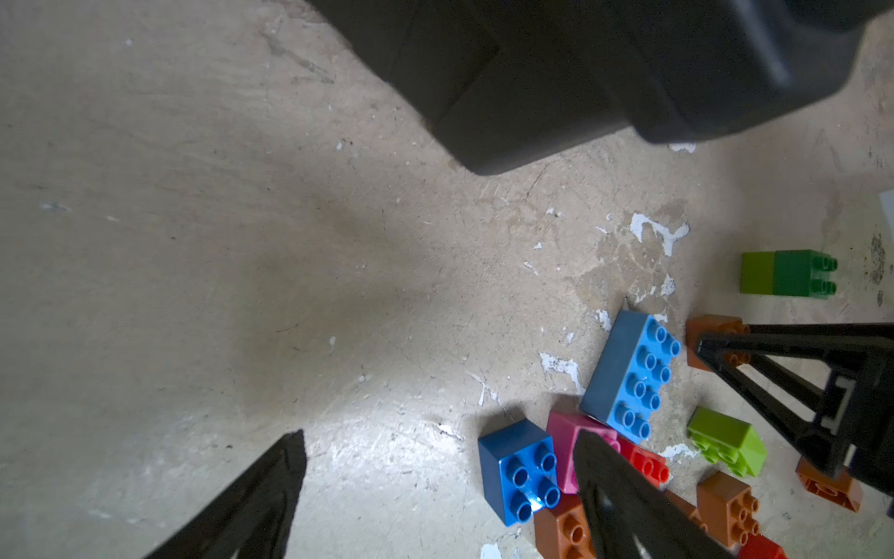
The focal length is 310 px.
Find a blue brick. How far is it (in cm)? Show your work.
Position in the image: (517, 453)
Opposite edges: (482, 477), (555, 467)
Apparent size = sqrt((555 - 482)**2 + (477 - 467)**2) = 74 px
Actual size ~ 3.5 cm
Depth = focal length * actual size / apparent size = 310 * 3.5 / 74 = 14.7 cm
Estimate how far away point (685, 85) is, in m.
0.06
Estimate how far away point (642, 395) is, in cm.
17.3
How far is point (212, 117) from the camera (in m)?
0.11
